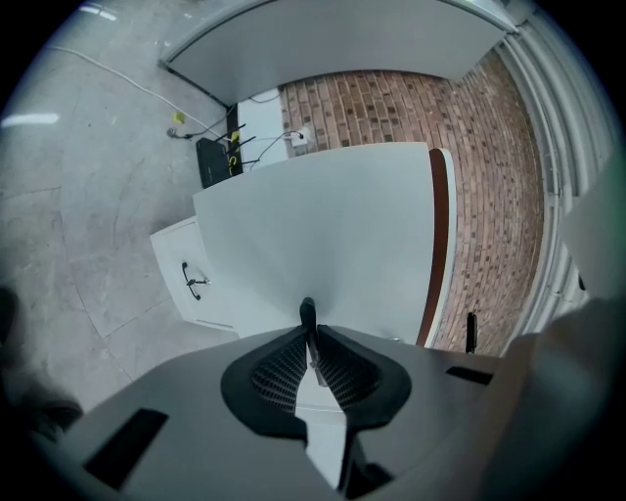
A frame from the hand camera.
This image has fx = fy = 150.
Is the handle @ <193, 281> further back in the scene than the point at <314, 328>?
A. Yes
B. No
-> A. Yes
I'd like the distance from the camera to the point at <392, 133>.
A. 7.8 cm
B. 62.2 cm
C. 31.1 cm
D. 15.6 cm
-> B. 62.2 cm
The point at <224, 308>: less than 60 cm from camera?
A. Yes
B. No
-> A. Yes
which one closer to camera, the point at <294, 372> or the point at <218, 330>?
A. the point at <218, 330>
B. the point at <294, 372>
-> B. the point at <294, 372>
